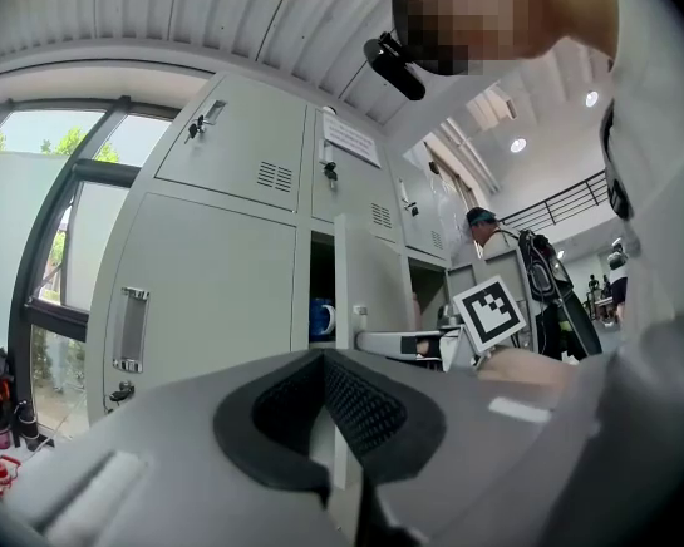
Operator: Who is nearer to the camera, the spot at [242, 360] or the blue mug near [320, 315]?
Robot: the spot at [242, 360]
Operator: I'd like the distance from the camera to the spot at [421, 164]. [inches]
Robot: Depth: 84.1 in.
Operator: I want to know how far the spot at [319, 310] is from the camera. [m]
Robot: The camera is 0.402 m from the spot at [319, 310].
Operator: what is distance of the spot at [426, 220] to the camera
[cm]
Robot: I'd estimate 64.7 cm.
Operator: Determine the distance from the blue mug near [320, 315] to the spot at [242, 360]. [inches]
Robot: ~7.6 in
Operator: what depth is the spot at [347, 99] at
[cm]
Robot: Close to 126.0 cm.
